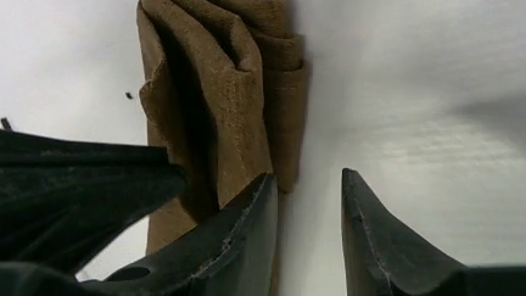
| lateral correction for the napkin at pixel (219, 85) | Left. |
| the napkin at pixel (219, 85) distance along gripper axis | 4.2 centimetres. |
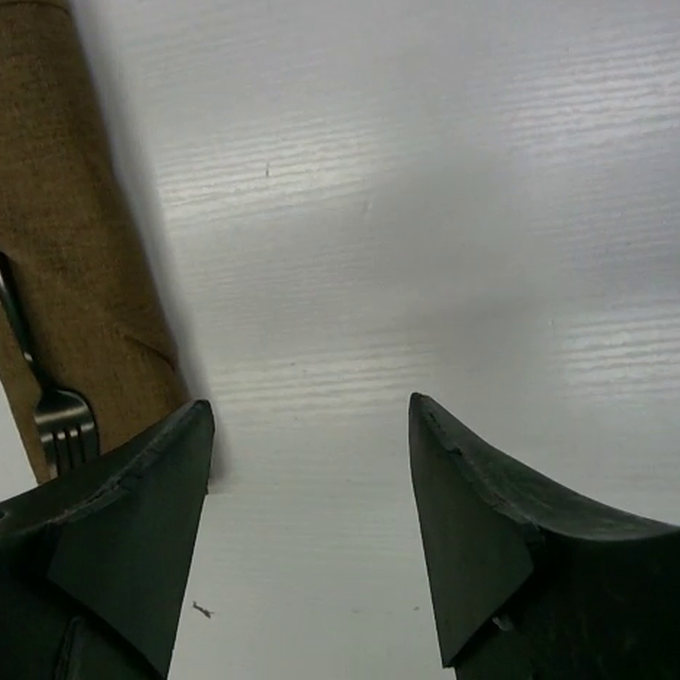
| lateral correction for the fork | Left. |
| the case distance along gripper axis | 9.7 centimetres. |
